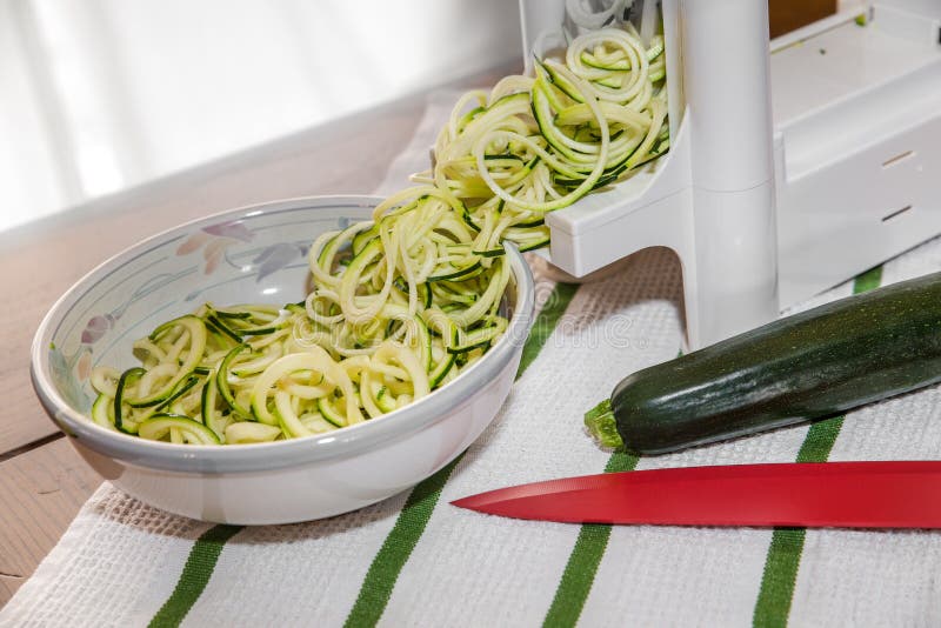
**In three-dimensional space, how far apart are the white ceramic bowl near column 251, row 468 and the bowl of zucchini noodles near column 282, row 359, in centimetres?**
7.0 centimetres

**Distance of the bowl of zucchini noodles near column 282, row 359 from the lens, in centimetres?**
73.9 centimetres

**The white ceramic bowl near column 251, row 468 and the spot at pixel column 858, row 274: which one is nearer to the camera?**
The white ceramic bowl near column 251, row 468

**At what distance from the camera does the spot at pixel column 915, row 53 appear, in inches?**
35.6 inches

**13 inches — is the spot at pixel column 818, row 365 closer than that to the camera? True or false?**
False

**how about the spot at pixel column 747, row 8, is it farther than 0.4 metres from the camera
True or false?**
True

